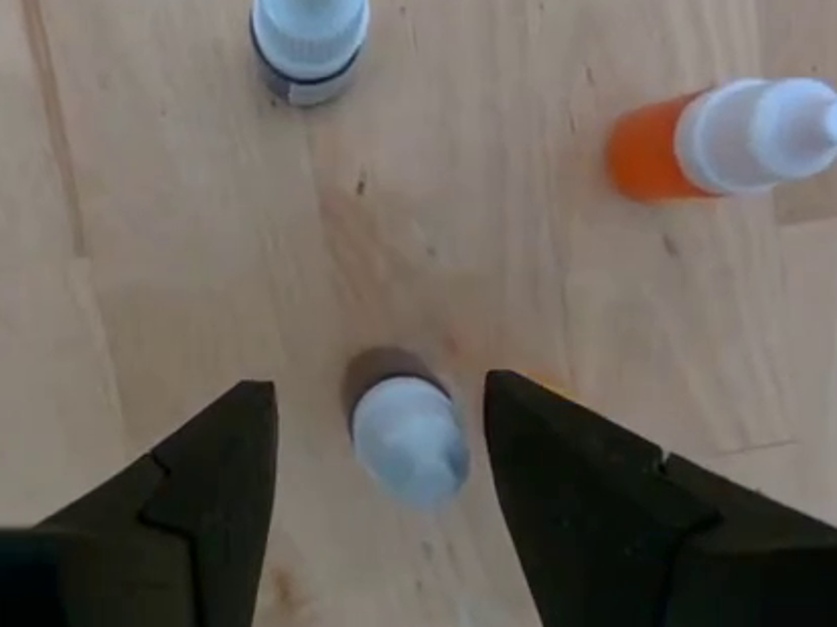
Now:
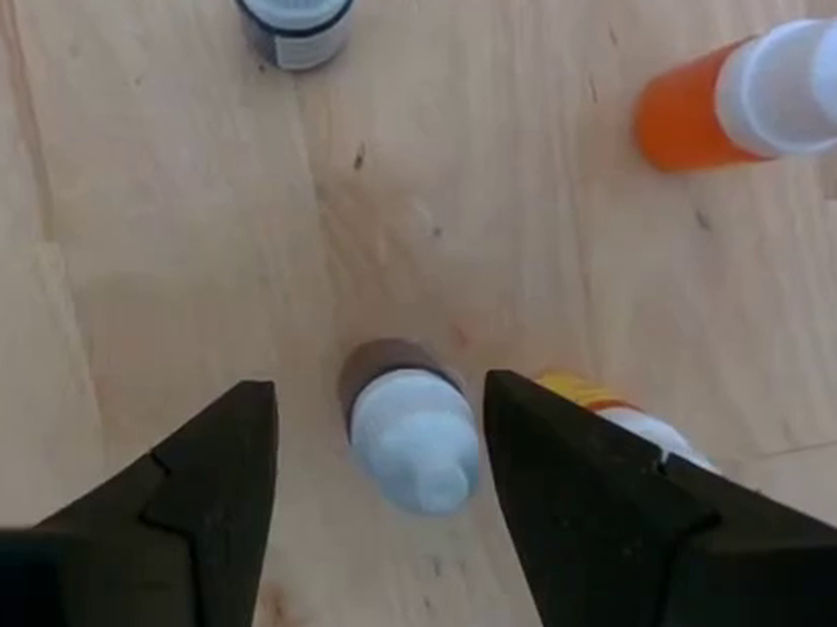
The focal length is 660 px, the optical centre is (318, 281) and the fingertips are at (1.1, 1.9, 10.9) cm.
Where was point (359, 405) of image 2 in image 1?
[360, 408]
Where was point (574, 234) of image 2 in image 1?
[554, 254]
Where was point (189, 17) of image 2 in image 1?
[210, 56]
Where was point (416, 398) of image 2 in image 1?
[411, 403]
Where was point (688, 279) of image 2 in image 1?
[655, 295]
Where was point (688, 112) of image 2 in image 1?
[652, 151]
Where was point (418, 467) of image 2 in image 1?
[413, 465]
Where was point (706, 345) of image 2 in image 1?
[670, 355]
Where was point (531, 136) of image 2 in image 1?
[516, 166]
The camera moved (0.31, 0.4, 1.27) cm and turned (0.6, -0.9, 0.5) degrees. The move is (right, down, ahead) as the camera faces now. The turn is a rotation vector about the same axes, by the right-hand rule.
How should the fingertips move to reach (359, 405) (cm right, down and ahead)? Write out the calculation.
In image 1: (360, 408)
Lens distortion: small
Without the rotation = (360, 408) rotated by (-0.6, 0.9, -0.5) degrees = (372, 415)
Disparity in x = 372 - 359 = 13 px
Pixels from centre = 372 - 318 = 54 px
Depth = (focal length * move right - pixels from centre * move ahead) / disparity = (660 * 0.31 - 54 * 1.27) / 13 = (204.6 - 68.58) / 13 = 136.02 / 13 = 10.5 cm
Right of the camera = (x - centre x) * depth / focal length = (359 - 318) * 10.5 / 660 = 0.7 cm
Down from the camera = (y - centre y) * depth / focal length = (405 - 281) * 10.5 / 660 = 2.0 cm
From the fingertips = (right, down, depth) - fingertips = (0.7, 2.0, 10.5) - (1.1, 1.9, 10.9) = (-0.4, 0.1, -0.4) cm
If I closed now, would that point be between the fingertips? yes
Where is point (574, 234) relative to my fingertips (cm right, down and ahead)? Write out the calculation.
In image 1: (554, 254)
Lens distortion: small
Without the rotation = (554, 254) rotated by (-0.6, 0.9, -0.5) degrees = (565, 259)
Disparity in y = 259 - 234 = 25 px
Pixels from centre = 259 - 281 = -22 px
Depth = (focal length * move down - pixels from centre * move ahead) / disparity = (660 * 0.4 - (-22) * 1.27) / 25 = (264 - (-27.94)) / 25 = 291.94 / 25 = 11.7 cm
Right of the camera = (x - centre x) * depth / focal length = (574 - 318) * 11.7 / 660 = 4.5 cm
Down from the camera = (y - centre y) * depth / focal length = (234 - 281) * 11.7 / 660 = -0.8 cm
From the fingertips = (right, down, depth) - fingertips = (4.5, -0.8, 11.7) - (1.1, 1.9, 10.9) = (3.4, -2.7, 0.8) cm
If I closed now, would that point be between the fingertips? no
